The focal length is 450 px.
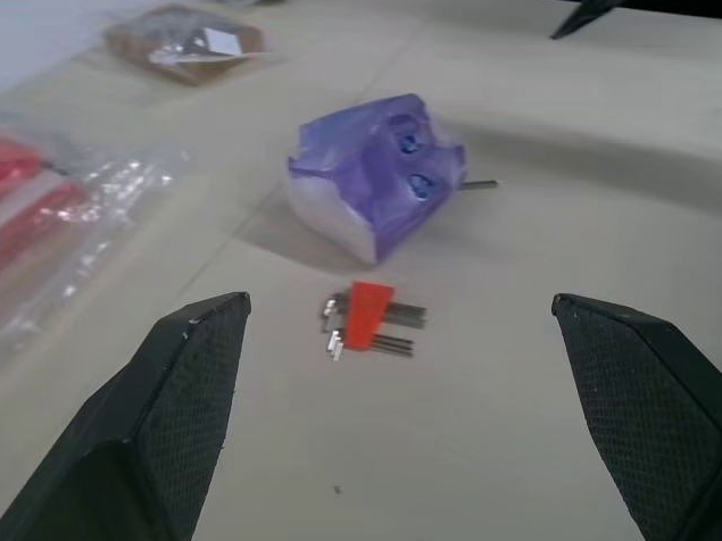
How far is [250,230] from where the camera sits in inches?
13.86

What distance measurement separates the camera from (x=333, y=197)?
307mm

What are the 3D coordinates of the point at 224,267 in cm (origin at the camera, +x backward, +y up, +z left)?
(-32.7, 0.2, 9.9)

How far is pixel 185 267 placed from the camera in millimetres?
328

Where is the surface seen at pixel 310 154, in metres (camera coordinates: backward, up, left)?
(-0.314, 0.081, 0.035)

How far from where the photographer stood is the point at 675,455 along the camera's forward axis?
65mm

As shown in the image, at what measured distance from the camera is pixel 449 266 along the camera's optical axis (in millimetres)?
322

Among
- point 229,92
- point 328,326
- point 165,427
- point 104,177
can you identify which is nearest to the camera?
point 165,427

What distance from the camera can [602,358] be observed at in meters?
0.085

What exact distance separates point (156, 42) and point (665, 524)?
592 millimetres

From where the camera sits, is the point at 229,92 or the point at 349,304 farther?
the point at 229,92

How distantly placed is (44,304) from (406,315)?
245 millimetres

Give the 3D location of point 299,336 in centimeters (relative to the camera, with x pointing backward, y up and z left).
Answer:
(-28.7, -4.3, 3.9)

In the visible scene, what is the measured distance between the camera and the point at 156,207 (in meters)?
0.371

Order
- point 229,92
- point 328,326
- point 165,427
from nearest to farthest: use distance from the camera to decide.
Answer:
point 165,427, point 328,326, point 229,92

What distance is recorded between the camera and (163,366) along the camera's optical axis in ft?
0.215

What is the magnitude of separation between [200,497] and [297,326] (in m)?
0.219

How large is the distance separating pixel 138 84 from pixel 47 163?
22.2 cm

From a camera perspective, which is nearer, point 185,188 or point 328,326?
point 328,326

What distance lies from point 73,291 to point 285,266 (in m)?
0.150

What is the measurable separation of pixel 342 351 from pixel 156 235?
0.596 ft

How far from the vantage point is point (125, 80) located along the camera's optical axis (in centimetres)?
52.0

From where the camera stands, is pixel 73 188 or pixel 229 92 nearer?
pixel 73 188
